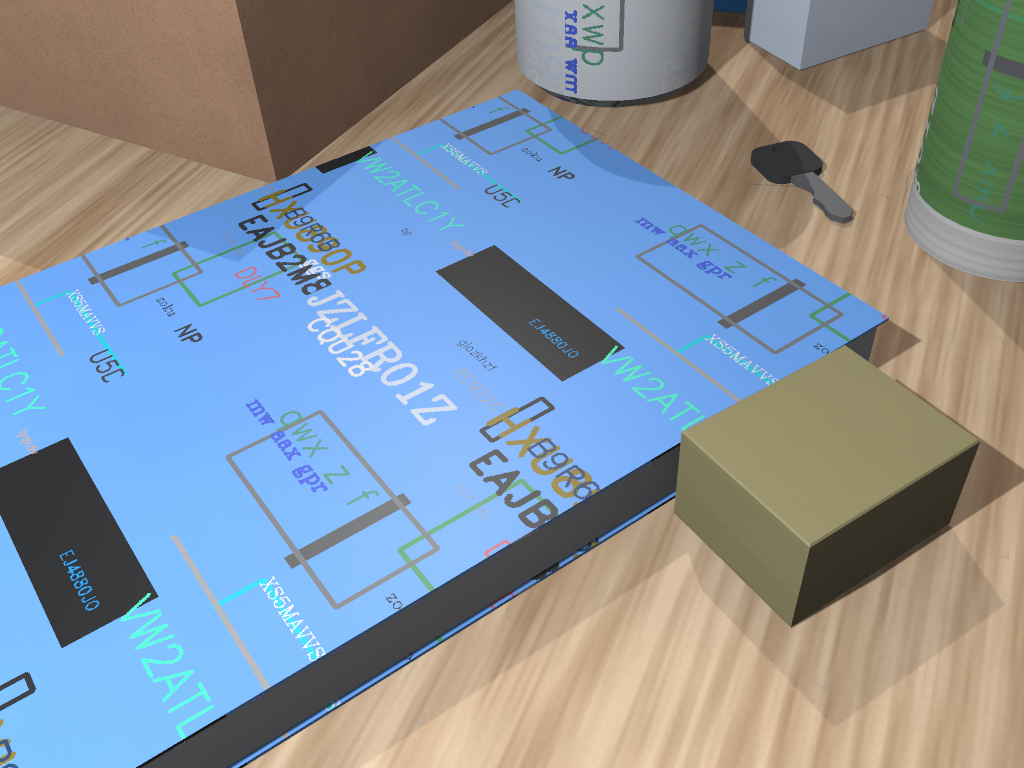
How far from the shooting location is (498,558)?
22.7cm

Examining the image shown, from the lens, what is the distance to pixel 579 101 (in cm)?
40.3

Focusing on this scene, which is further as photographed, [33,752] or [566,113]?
[566,113]

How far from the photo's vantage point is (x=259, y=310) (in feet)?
0.945

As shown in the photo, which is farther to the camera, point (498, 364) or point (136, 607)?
point (498, 364)

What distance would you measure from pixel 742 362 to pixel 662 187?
0.084 metres

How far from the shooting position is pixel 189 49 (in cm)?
35.1

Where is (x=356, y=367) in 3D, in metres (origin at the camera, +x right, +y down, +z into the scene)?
(-0.040, -0.004, 0.269)

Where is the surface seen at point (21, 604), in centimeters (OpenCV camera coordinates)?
(-10.3, 4.6, 21.8)

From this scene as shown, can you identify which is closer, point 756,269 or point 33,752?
point 33,752

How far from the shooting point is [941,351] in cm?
29.3

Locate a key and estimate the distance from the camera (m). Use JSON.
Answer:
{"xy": [801, 174], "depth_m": 0.358}

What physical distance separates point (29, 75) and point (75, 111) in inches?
0.90

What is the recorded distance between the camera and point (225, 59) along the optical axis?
34.6cm

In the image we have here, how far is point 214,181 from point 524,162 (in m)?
0.118

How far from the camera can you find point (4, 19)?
1.283 feet

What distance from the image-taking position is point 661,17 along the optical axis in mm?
376

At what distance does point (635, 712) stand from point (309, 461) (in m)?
0.093
